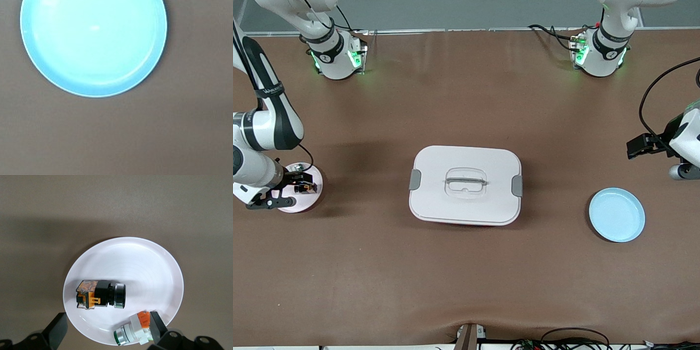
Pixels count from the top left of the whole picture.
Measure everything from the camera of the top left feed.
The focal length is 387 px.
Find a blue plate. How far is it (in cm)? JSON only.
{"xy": [95, 23], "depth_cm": 49.9}
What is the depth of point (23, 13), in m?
0.483
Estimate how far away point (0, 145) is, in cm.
54.5
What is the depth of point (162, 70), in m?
0.523
